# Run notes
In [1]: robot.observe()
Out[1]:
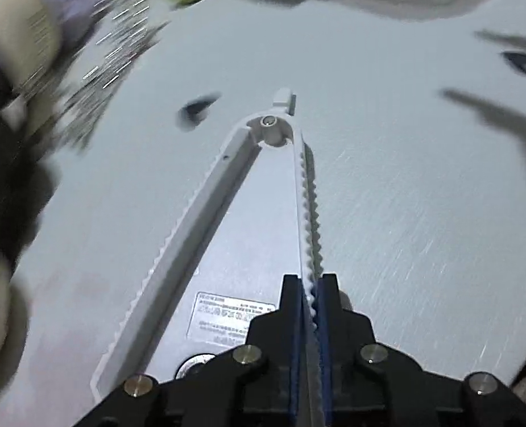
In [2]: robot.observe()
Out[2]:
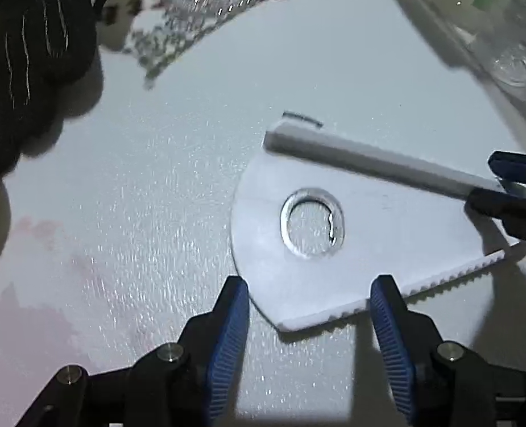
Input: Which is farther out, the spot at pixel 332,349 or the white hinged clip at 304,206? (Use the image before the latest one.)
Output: The white hinged clip at 304,206 is the more distant one.
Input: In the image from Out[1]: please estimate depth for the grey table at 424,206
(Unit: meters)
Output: Somewhere near 0.135 m.
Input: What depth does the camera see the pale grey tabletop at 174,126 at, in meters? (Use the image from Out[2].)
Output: Estimated at 0.169 m.
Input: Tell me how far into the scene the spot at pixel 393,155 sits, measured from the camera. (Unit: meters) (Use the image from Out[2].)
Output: The depth is 0.155 m.
